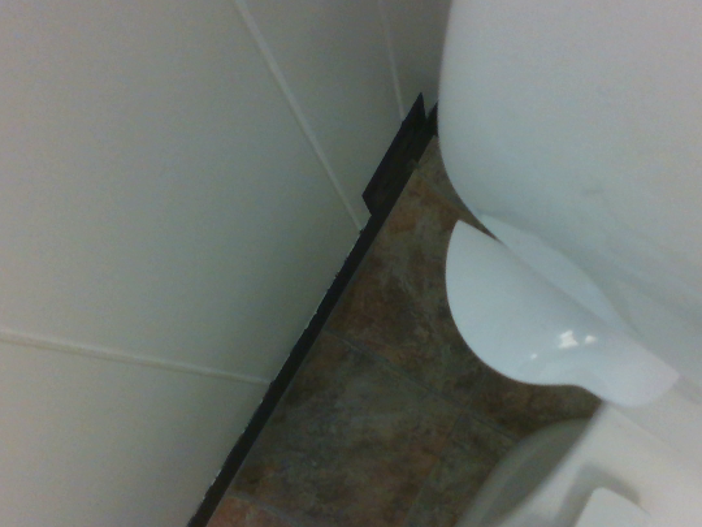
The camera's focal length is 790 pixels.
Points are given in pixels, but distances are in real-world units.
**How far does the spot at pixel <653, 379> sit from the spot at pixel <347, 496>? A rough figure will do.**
76cm

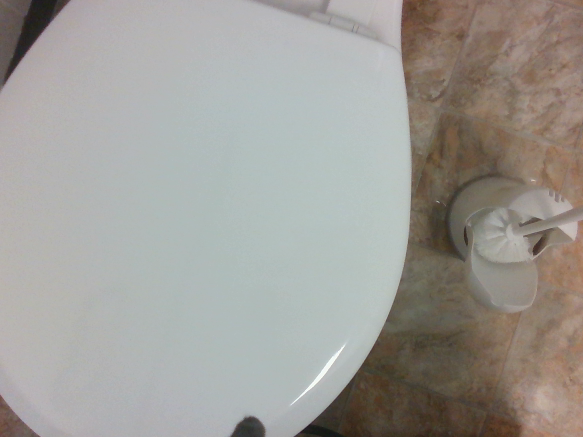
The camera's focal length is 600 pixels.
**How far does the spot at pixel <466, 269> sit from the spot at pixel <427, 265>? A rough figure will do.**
8cm

